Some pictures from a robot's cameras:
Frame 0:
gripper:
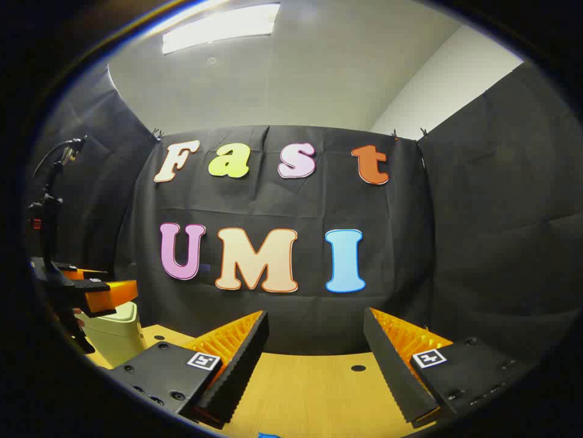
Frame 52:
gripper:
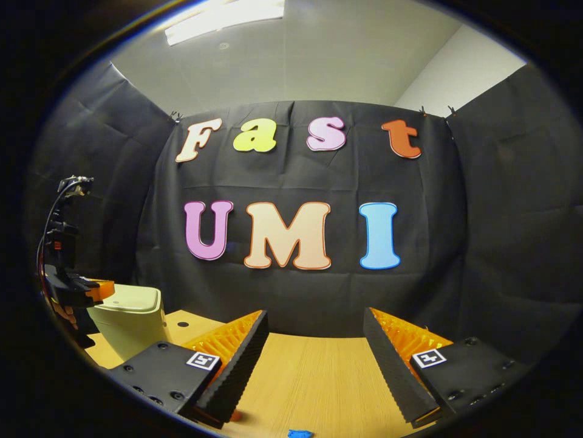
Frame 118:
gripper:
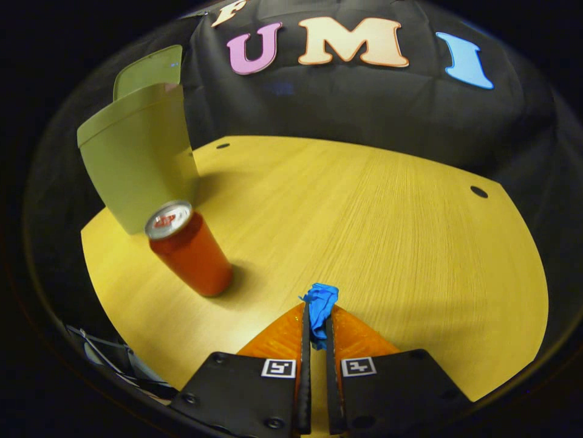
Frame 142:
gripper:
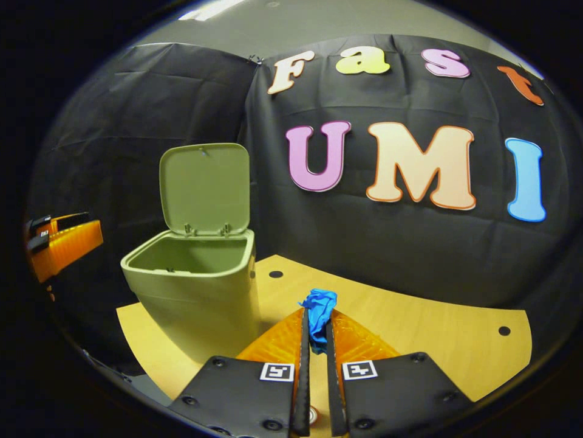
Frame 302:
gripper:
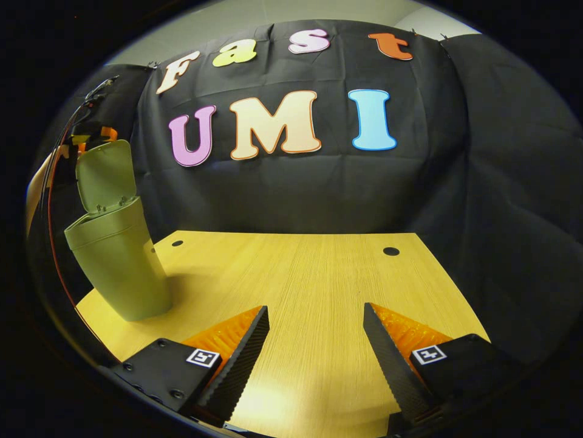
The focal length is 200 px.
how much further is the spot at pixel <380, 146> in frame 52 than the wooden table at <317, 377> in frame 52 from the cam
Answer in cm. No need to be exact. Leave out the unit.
44

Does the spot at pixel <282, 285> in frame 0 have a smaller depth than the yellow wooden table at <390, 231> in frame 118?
No

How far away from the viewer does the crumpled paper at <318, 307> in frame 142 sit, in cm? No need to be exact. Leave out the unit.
13

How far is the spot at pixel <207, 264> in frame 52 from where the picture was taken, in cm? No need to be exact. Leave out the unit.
81

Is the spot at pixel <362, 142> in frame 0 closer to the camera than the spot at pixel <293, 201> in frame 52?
No

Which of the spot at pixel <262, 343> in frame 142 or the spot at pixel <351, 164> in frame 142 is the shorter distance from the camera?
spot at pixel <262, 343> in frame 142

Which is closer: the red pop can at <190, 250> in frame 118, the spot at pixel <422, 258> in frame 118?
red pop can at <190, 250> in frame 118

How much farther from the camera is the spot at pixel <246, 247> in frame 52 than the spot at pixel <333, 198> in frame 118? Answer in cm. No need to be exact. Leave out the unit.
45

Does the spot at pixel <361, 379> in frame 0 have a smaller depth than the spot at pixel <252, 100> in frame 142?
Yes

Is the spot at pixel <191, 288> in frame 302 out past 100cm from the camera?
No

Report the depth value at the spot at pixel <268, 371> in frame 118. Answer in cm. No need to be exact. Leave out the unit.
6

